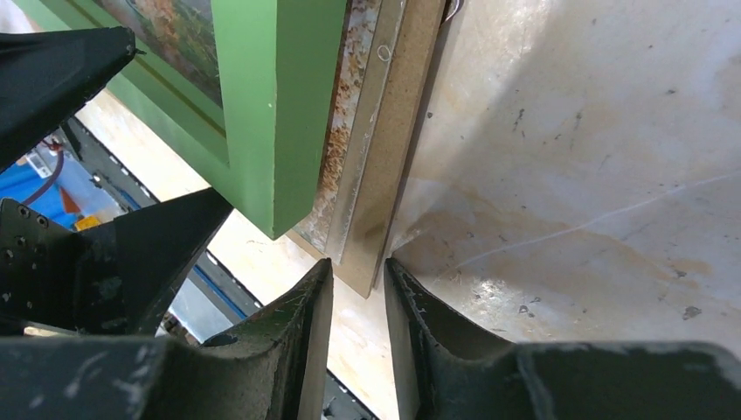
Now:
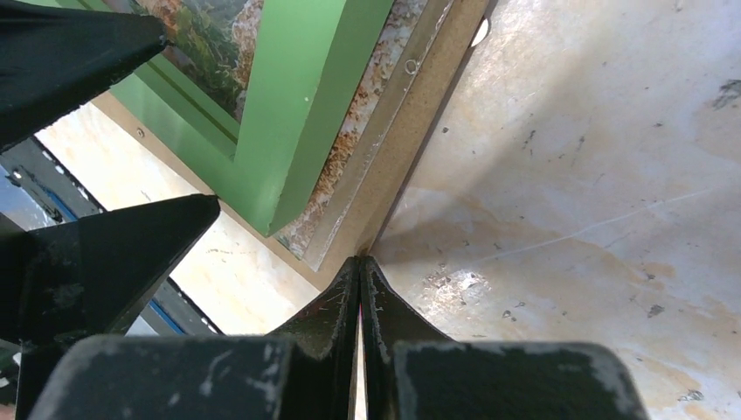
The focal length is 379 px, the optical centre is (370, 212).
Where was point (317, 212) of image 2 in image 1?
[328, 208]
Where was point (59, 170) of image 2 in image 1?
[124, 172]
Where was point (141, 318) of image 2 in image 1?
[209, 301]
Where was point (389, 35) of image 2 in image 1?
[356, 20]
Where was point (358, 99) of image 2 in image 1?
[341, 92]
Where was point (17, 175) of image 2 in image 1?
[97, 178]
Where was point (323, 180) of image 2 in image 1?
[327, 177]
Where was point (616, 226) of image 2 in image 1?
[632, 215]
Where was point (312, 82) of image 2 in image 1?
[270, 83]
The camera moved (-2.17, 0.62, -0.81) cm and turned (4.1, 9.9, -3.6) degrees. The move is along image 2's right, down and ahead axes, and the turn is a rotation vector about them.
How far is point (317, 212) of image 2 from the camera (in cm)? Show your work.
In image 1: (328, 208)
Lens distortion: small
Corrected for the turn = (328, 208) rotated by (-4.1, -9.9, 3.6) degrees = (259, 231)
Disparity in x = 259 − 317 = -58 px
Pixels from centre = 259 − 370 = -111 px
Depth = (focal length × move right − pixels from centre × move ahead) ÷ disparity = (379 × (-2.17) − (-111) × (-0.81)) ÷ (-58) = (-822.43 − 89.91) ÷ (-58) = -912.34 ÷ (-58) = 15.7 cm
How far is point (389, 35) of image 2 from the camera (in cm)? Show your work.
In image 1: (356, 20)
Lens distortion: small
Corrected for the turn = (356, 20) rotated by (-4.1, -9.9, 3.6) degrees = (302, 47)
Disparity in x = 302 − 389 = -87 px
Pixels from centre = 302 − 370 = -68 px
Depth = (focal length × move right − pixels from centre × move ahead) ÷ disparity = (379 × (-2.17) − (-68) × (-0.81)) ÷ (-87) = (-822.43 − 55.08) ÷ (-87) = -877.51 ÷ (-87) = 10.1 cm
